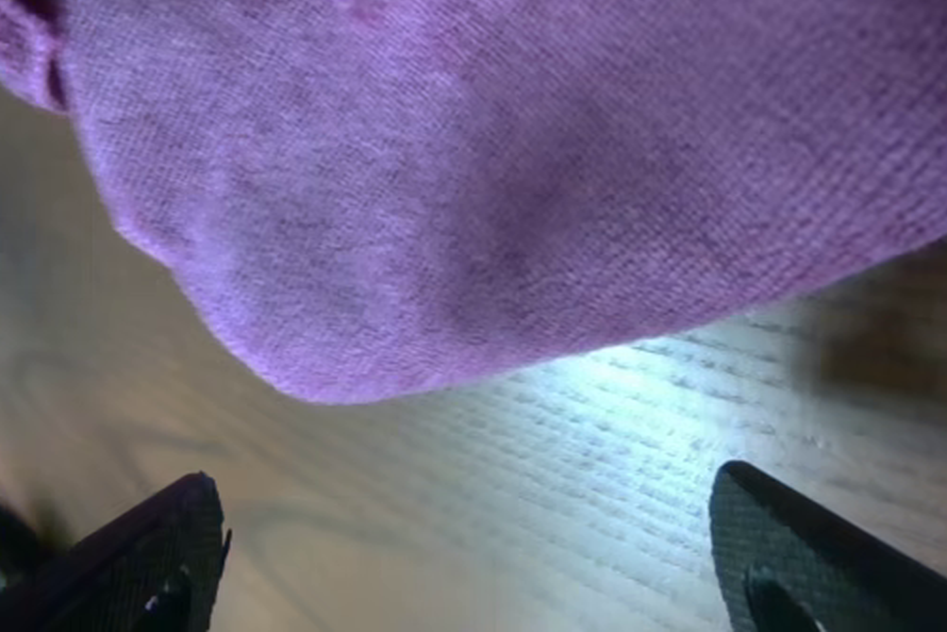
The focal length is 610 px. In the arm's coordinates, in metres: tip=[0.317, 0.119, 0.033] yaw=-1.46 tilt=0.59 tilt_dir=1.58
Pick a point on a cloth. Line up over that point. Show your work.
Cloth: pixel (468, 163)
Going straight down, the gripper lands at: (570, 392)
Error right in the image ~ -0.019 m
Error up in the image ~ 0.047 m
Image right, in the arm's axes = (cos(yaw), sin(yaw)) = (cos(-1.46), sin(-1.46)) = (0.111, -0.994)
Image up, in the arm's axes = (-sin(yaw), cos(yaw)) = (0.994, 0.111)
Move = error right * image right + error up * image up = -0.019 * (0.111, -0.994) + 0.047 * (0.994, 0.111) = (0.045, 0.024) m
New position = tip + move = (0.317, 0.119) + (0.045, 0.024) = (0.362, 0.143) m
Distance to move = sqrt(0.045**2 + 0.024**2) = 0.051 m
Lined up already (within 0.02 m)? 0.051 >= 0.02, so no
